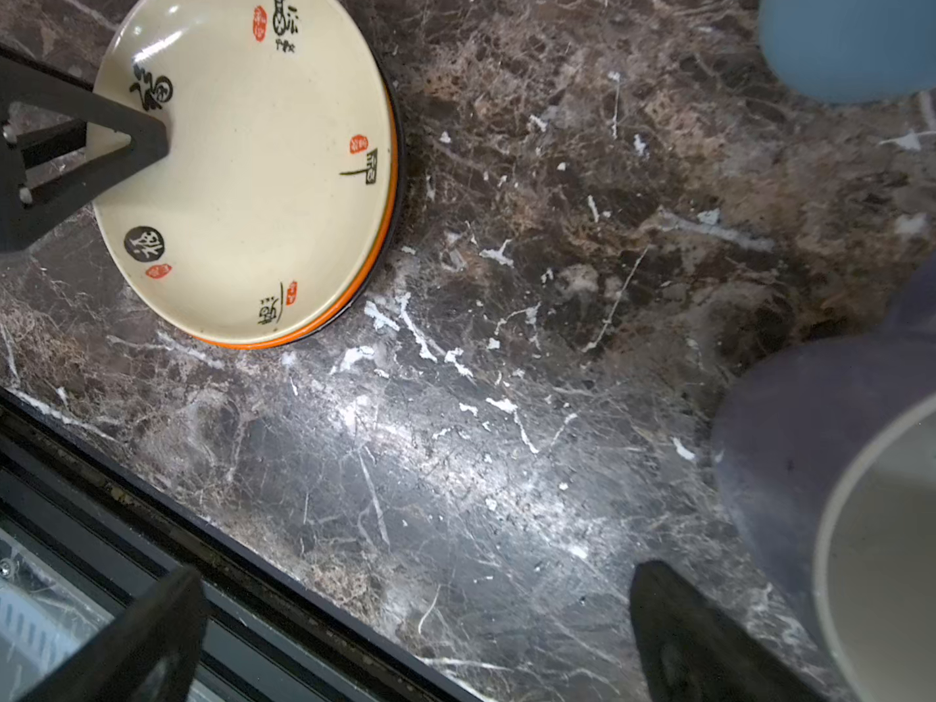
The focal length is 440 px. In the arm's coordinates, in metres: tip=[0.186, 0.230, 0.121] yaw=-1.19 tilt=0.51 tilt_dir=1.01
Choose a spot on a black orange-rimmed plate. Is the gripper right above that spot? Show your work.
Black orange-rimmed plate: at (358, 275)
Spot straight below the gripper: (491, 438)
Gap right in the picture ≈ -0.052 m
Gap up in the picture ≈ 0.068 m
Picture right, in the arm's axes = (cos(yaw), sin(yaw)) = (cos(-1.19), sin(-1.19)) = (0.372, -0.928)
Picture up, in the arm's axes = (-sin(yaw), cos(yaw)) = (0.928, 0.372)
Move = gap right * picture right + gap up * picture up = -0.052 * (0.372, -0.928) + 0.068 * (0.928, 0.372) = (0.044, 0.074) m
Goal = tip + move = (0.186, 0.230) + (0.044, 0.074) = (0.230, 0.304) m
Length of the move = sqrt(0.044^2 + 0.074^2) = 0.086 m
Lined up (within 0.02 m)? 0.086 >= 0.02, so no
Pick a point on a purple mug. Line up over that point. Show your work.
Purple mug: at (813, 456)
Spot straight below the gripper: (491, 438)
Gap right in the picture ≈ 0.086 m
Gap up in the picture ≈ 0.023 m (measured in the arm's xy plane; from this camera angle, the point appears below the landing spot)
Picture right, in the arm's axes = (cos(yaw), sin(yaw)) = (cos(-1.19), sin(-1.19)) = (0.372, -0.928)
Picture up, in the arm's axes = (-sin(yaw), cos(yaw)) = (0.928, 0.372)
Move = gap right * picture right + gap up * picture up = 0.086 * (0.372, -0.928) + 0.023 * (0.928, 0.372) = (0.053, -0.071) m
Goal = tip + move = (0.186, 0.230) + (0.053, -0.071) = (0.239, 0.159) m
Length of the move = sqrt(0.053^2 + (-0.071)^2) = 0.089 m
Lined up before moving (within 0.02 m)? 0.089 >= 0.02, so no
